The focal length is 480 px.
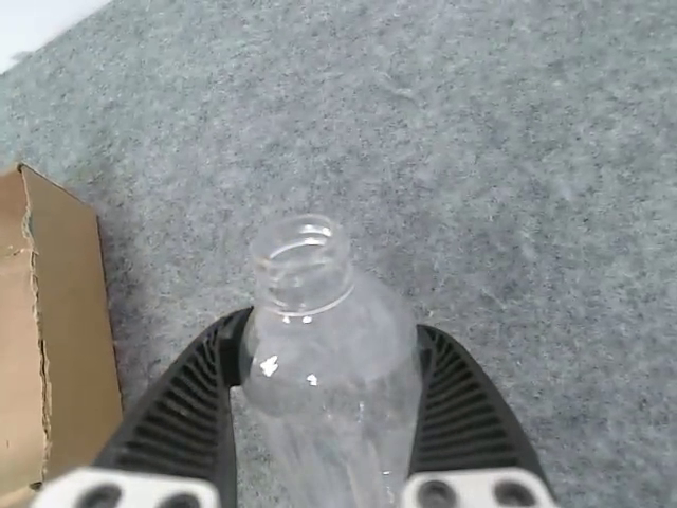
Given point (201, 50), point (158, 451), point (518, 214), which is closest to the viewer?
point (158, 451)

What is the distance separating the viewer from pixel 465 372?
10.7 cm

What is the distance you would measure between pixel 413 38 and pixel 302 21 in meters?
0.078

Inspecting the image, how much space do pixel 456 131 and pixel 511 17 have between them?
0.079 m

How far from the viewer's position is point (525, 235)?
217mm

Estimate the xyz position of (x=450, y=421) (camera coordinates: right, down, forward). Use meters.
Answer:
(0.020, 0.033, 0.094)

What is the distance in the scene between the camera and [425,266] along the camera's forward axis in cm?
22.4

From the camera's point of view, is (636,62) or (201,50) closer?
(636,62)

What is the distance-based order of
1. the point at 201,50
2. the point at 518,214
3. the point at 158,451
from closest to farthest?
1. the point at 158,451
2. the point at 518,214
3. the point at 201,50

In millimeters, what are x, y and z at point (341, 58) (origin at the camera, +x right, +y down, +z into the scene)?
(-4, -118, 287)

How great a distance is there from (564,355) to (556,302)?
2.2 cm

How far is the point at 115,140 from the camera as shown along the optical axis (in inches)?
12.27

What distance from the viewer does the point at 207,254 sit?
0.847ft

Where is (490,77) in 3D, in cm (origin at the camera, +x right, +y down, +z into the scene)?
(7.5, -9.4, 25.4)

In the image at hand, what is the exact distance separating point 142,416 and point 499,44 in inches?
10.01

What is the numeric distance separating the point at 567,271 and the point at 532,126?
77 mm

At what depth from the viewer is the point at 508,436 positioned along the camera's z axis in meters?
0.088

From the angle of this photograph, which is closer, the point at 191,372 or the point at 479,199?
the point at 191,372

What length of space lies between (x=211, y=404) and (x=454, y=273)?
0.145 meters

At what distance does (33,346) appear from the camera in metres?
0.274

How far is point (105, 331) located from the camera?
245mm

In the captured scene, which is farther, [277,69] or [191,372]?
[277,69]

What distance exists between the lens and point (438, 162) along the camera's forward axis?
0.243 meters
